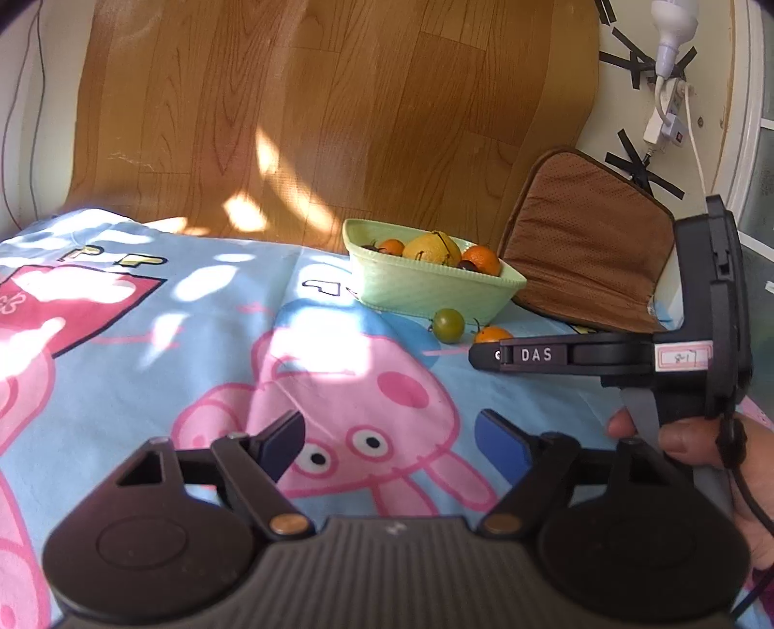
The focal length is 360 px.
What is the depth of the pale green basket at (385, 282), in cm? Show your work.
Actual span ≈ 15.5 cm
Opposite edges: (350, 260), (517, 292)
Apparent span = sqrt((517 - 350)^2 + (292 - 260)^2) = 170 px
Distance from the camera = focal length * actual span / apparent span = 360 * 15.5 / 170 = 32.8 cm
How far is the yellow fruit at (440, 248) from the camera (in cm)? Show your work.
Actual span ≈ 5.6 cm
Opposite edges: (410, 242), (460, 252)
Apparent span = sqrt((460 - 410)^2 + (252 - 242)^2) = 51 px
Distance from the camera = focal length * actual span / apparent span = 360 * 5.6 / 51 = 39.5 cm
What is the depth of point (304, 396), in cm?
19.7
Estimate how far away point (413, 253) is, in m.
0.380
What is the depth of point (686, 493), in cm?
5.4
